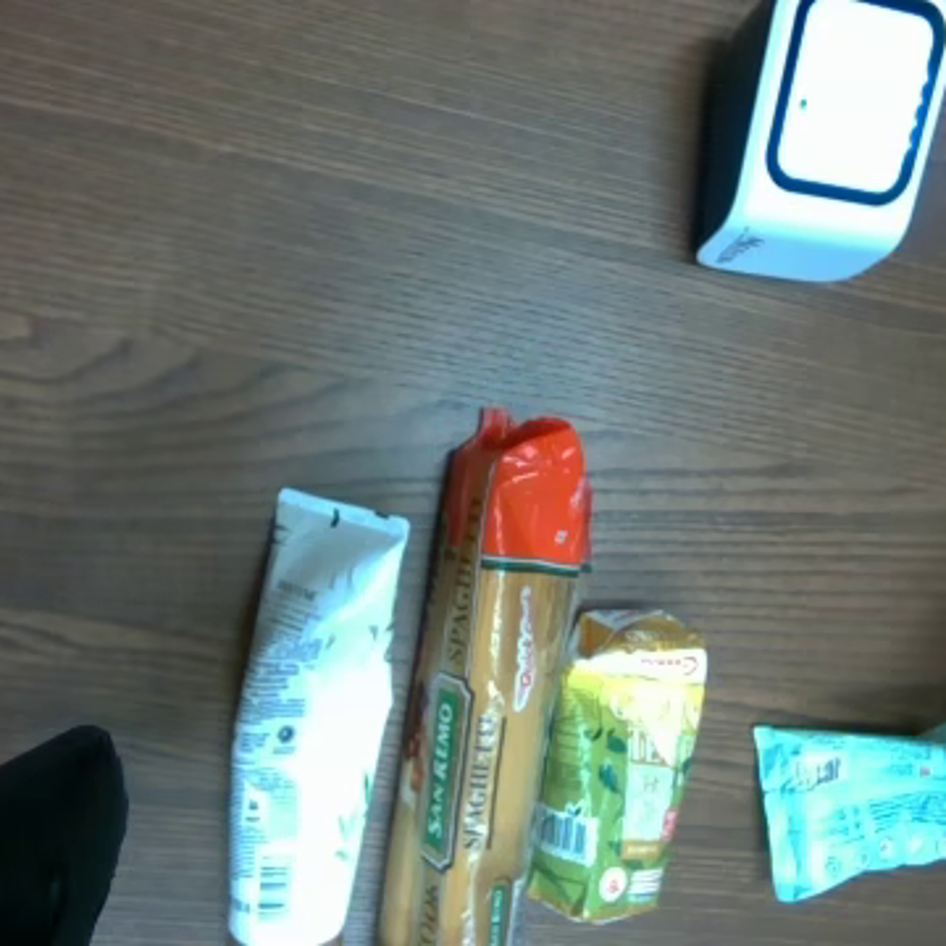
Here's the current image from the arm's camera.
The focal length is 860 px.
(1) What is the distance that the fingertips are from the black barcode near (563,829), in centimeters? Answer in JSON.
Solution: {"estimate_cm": 30.6}
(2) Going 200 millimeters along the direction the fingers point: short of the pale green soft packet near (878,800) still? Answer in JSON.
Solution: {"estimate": true}
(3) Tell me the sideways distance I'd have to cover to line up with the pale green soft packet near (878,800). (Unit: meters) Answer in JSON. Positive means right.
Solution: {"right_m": 0.165}
